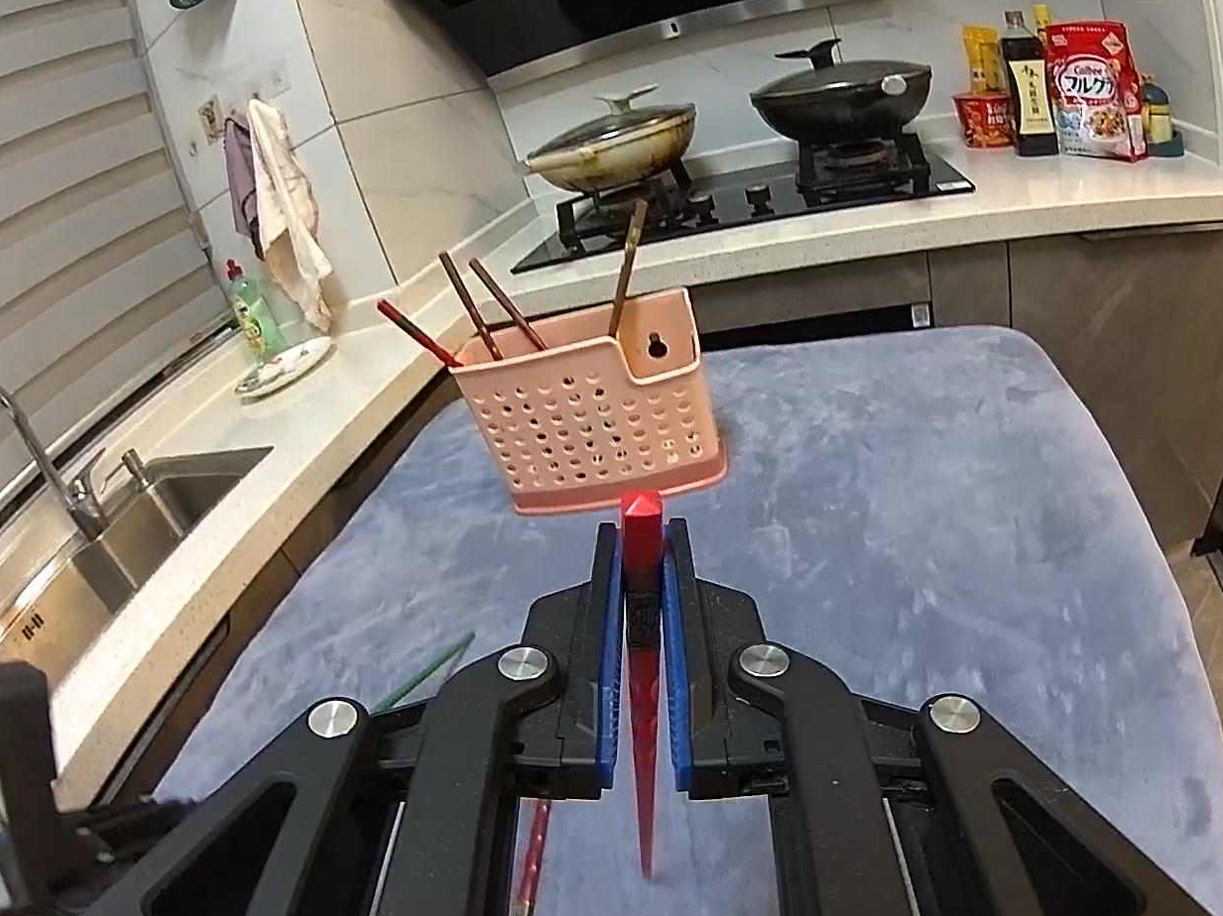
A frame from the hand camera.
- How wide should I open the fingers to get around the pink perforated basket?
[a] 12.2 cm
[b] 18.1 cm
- b
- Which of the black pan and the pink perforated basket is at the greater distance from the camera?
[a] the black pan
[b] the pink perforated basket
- a
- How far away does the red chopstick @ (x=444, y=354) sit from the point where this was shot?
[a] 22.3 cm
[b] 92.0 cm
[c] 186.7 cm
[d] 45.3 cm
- d
